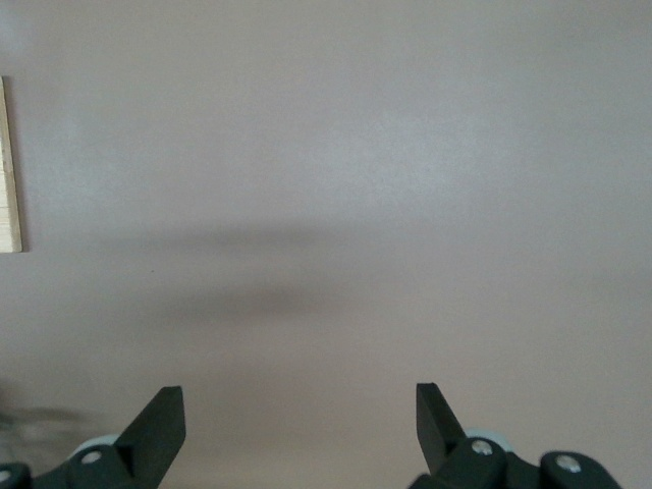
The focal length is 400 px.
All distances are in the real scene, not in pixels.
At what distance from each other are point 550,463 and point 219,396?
0.559m

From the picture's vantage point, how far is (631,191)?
20.65 inches

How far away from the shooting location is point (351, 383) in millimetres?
575

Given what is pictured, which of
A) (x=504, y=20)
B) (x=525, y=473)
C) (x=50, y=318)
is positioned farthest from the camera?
(x=50, y=318)

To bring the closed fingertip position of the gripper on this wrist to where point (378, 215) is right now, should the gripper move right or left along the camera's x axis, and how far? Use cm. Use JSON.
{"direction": "right", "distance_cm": 7.9}

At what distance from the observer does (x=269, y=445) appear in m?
0.592

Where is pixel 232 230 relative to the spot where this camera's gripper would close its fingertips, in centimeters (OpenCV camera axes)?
(-12.2, -8.1, 38.5)

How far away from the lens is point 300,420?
1.918 feet

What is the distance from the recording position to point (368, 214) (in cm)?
54.0

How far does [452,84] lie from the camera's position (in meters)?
0.513

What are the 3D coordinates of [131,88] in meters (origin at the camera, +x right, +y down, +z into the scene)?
(-0.264, -0.212, 0.525)

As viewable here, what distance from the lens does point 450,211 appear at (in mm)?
536

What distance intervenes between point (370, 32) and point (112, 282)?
495 millimetres

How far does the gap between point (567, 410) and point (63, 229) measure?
2.533 feet

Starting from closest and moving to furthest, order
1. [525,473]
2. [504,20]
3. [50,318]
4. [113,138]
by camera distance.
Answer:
1. [525,473]
2. [504,20]
3. [113,138]
4. [50,318]

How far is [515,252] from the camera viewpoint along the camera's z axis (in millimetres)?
541

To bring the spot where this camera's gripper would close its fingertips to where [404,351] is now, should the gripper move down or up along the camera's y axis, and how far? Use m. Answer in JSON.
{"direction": "down", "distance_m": 0.092}

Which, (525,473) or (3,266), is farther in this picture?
(3,266)

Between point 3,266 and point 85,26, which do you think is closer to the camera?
point 85,26

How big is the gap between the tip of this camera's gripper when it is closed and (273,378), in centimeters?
44.0

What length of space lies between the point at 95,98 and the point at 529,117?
0.581 m

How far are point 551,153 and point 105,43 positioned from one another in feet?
2.004

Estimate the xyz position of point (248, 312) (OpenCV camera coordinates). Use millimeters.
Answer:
(-115, 95, 564)

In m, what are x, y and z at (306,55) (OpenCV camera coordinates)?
(-0.029, -0.249, 0.513)

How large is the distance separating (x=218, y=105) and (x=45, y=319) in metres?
0.403

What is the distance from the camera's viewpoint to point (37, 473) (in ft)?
1.990
